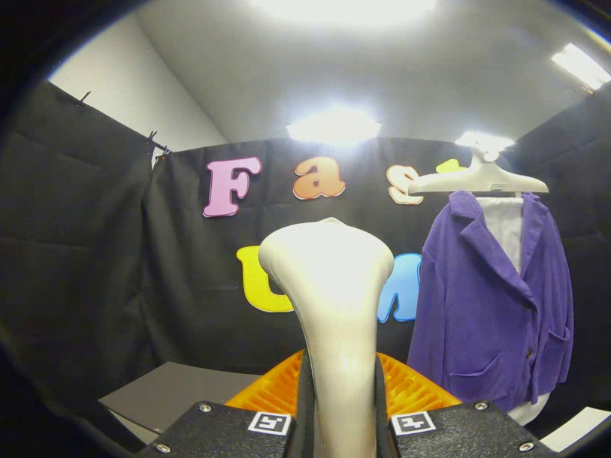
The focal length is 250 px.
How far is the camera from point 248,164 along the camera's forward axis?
108.3 cm

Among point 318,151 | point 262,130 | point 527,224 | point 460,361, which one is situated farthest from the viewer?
point 262,130

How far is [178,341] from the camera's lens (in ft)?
2.697

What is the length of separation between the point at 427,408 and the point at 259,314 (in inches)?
36.19

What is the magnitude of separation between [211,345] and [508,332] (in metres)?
0.987

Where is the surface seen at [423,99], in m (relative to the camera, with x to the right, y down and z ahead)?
(1.179, -1.638, 2.072)

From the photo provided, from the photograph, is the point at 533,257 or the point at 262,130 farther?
the point at 262,130

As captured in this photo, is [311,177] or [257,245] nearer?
[257,245]

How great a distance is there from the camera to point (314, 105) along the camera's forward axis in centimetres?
232.4

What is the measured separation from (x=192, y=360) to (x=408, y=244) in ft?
3.574

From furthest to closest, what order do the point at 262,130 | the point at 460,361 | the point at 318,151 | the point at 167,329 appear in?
1. the point at 262,130
2. the point at 318,151
3. the point at 167,329
4. the point at 460,361

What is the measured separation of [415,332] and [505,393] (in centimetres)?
28.1

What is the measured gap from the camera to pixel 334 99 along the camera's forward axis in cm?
222.2

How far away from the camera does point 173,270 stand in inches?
35.76

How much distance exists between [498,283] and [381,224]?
0.686m

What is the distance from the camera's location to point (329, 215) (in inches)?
40.65

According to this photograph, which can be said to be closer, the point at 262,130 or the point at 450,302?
the point at 450,302

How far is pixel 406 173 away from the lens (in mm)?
1106

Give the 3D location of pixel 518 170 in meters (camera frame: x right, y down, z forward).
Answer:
(1.014, -0.369, 0.839)

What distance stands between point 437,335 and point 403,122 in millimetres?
2961

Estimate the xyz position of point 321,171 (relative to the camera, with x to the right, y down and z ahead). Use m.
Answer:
(0.066, -0.303, 1.100)

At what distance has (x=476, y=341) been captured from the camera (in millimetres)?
326

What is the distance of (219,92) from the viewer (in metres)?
1.885
